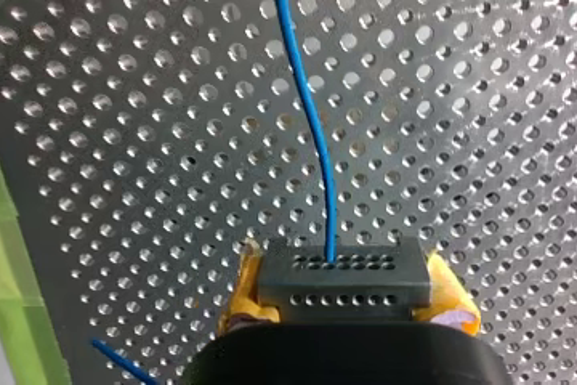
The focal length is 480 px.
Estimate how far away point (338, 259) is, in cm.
12.5
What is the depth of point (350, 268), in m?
0.12
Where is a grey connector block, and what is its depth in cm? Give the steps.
Position in the image: (367, 287)
Opposite edges: (258, 281), (428, 279)
Apparent size = √((428 − 258)² + (281 − 279)²) = 170 px
Physical size ≈ 4.2 cm
Depth = focal length × physical size ÷ apparent size = 480 × 4.2 ÷ 170 = 11.9 cm
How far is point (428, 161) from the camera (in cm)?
28.7
